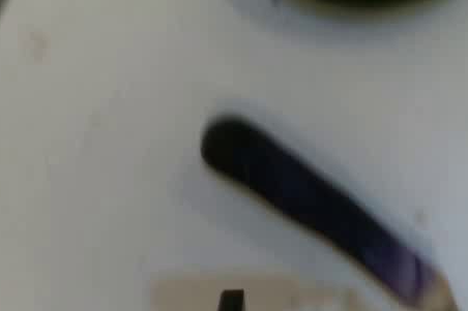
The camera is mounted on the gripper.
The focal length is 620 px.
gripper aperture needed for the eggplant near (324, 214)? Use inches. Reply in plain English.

It's about 1.3 in across.

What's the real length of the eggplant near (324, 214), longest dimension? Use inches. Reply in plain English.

around 8.0 in

